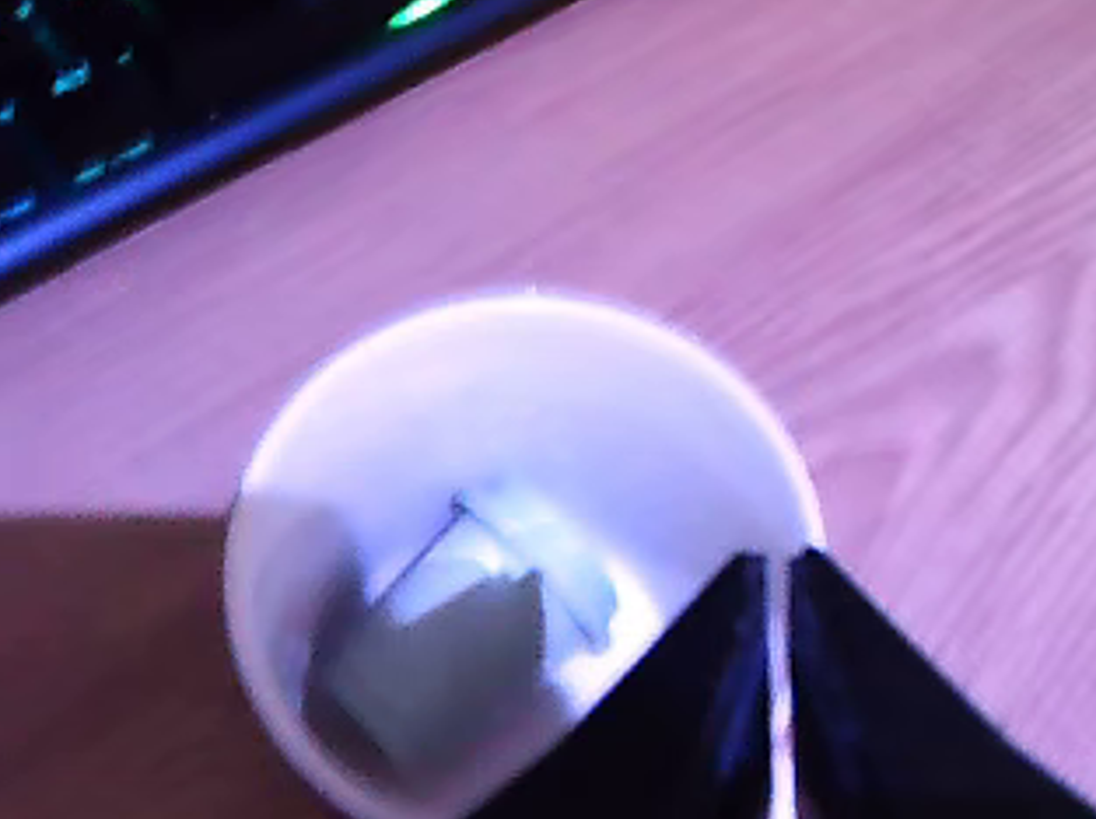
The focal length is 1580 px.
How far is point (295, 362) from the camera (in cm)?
31.1
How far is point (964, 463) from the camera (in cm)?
32.6
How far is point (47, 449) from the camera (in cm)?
29.3
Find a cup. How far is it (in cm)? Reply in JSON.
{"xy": [572, 397], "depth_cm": 25.0}
